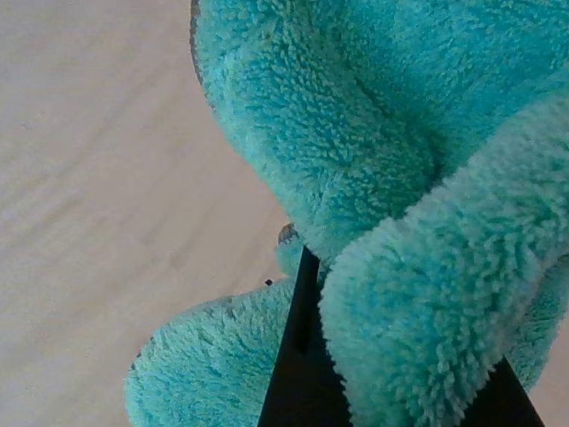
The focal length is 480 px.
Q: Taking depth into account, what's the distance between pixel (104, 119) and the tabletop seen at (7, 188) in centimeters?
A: Estimated: 6.3 centimeters.
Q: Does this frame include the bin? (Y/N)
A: N
